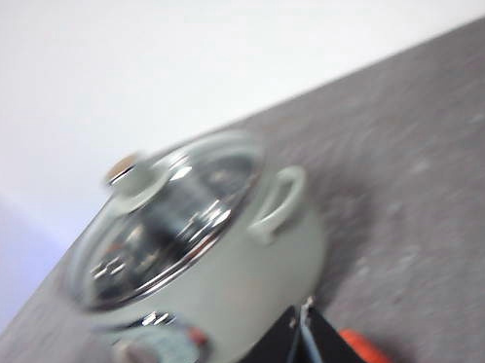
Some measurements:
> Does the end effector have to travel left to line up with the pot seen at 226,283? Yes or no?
yes
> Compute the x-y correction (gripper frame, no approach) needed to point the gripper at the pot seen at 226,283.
5.9 cm left, 9.4 cm down
